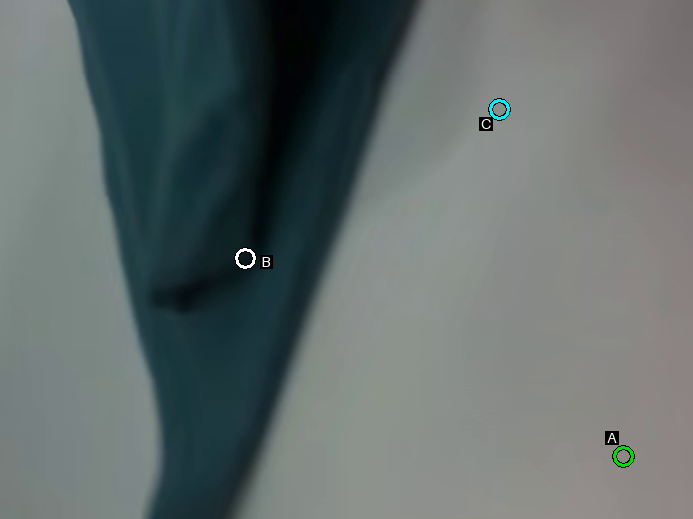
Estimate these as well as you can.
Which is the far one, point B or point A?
point B
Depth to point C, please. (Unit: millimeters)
202
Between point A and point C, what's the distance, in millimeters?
64
